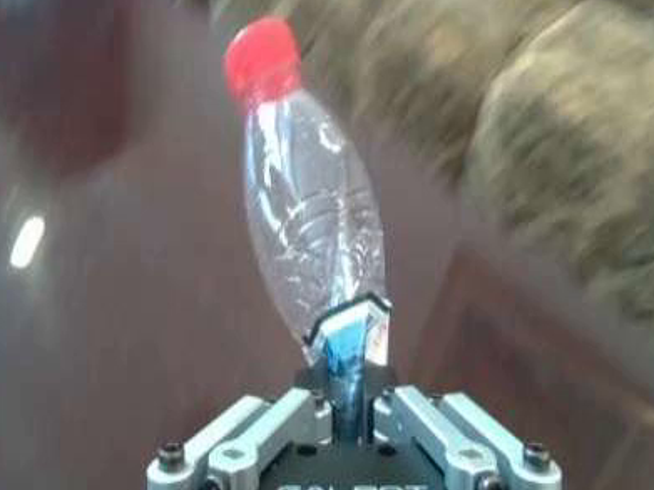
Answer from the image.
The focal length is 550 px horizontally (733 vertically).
- At what distance from the camera does the point at (397,89) appear (m)?
- From the lens, the point at (397,89) is about 0.781 m away.
- Which object lies further away from the lens, the point at (245,4) or the point at (447,124)?
- In terms of distance to the camera, between the point at (245,4) and the point at (447,124) the larger belongs to the point at (245,4).
- What depth would a depth sensor at the camera report for the point at (350,10) (m)?
- From the look of it, the point at (350,10) is 0.800 m from the camera.
- Report the depth value at the point at (639,169). Measure in m.
- The distance between the lens and the point at (639,169) is 0.638 m.
- Can you tell how far the point at (375,32) is from the camera (m)?
- Looking through the camera, the point at (375,32) is about 0.783 m away.
- How far away from the viewer does the point at (447,144) sit (m)?
- In this image, the depth of the point at (447,144) is roughly 0.761 m.
